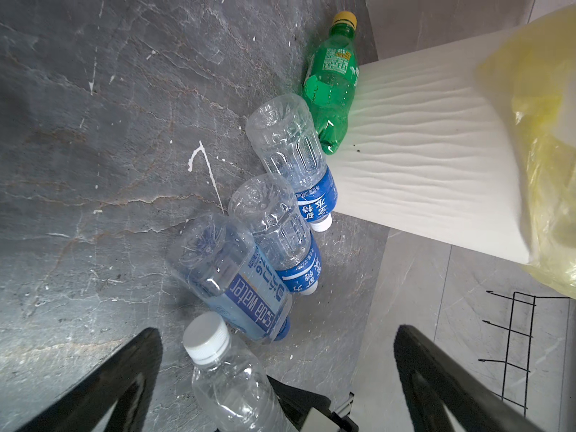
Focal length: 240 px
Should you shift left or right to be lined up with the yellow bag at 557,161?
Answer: right
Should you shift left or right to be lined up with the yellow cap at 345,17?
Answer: right
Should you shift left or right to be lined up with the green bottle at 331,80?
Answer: right
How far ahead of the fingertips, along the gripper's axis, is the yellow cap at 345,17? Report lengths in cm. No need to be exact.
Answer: 29
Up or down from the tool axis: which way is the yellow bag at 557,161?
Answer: up
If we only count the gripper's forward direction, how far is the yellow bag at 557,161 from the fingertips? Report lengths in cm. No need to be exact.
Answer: 12
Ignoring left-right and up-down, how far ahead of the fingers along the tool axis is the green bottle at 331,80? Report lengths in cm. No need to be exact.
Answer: 23
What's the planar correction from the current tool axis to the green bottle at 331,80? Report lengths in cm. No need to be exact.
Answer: 6 to the right, then 8 up
